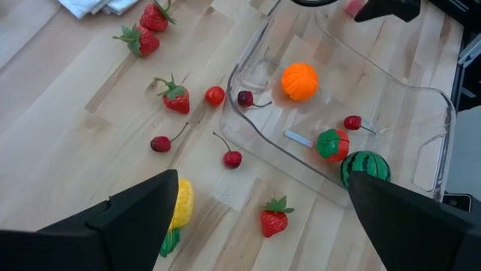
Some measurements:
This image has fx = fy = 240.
> Would moving the gripper left in the camera's view bring it closer to the striped melon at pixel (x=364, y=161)?
no
> Would a line sliding down from the top of the photo reach the striped melon before the yellow corn cob?
yes
> In a Cartesian frame with y pointing up over the image, would subtracting the y of the striped melon from the y of the yellow corn cob give a positive or negative number?
negative
> Passing an item from the spot of the yellow corn cob to the spot of the striped melon, which image direction does it move: left or right?
right
> Which direction in the camera image, left or right, would you advise sending the gripper so it ends up nearer the yellow corn cob?
left
